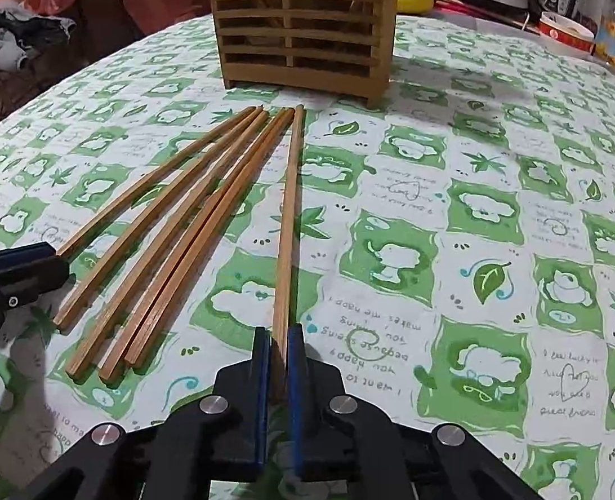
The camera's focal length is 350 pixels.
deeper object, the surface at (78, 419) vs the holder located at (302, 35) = the holder located at (302, 35)
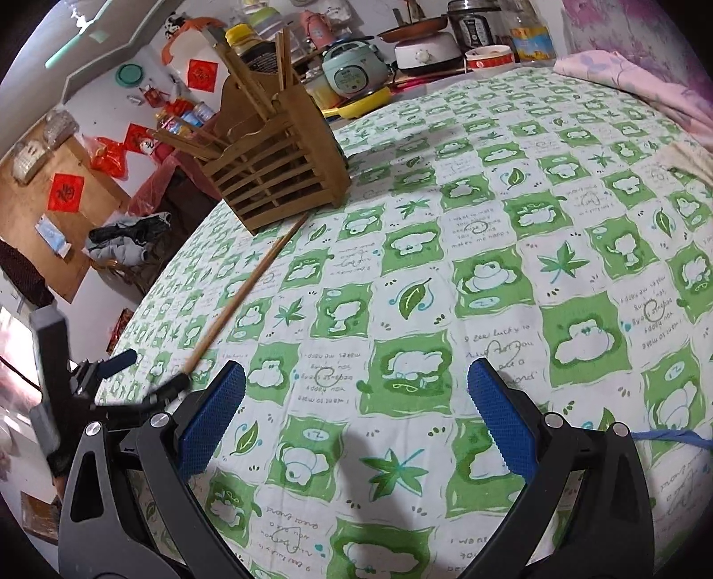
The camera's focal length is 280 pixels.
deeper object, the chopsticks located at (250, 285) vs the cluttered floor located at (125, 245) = the cluttered floor
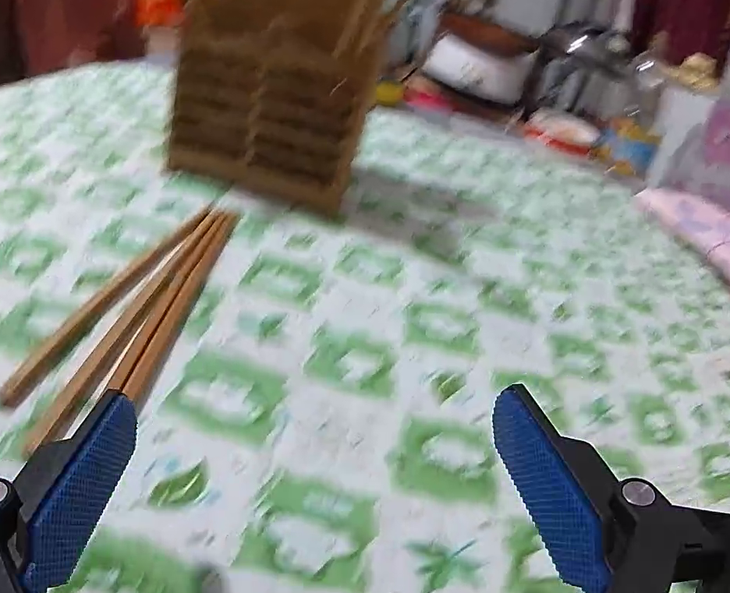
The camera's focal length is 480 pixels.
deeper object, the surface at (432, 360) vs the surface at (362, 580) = the surface at (432, 360)
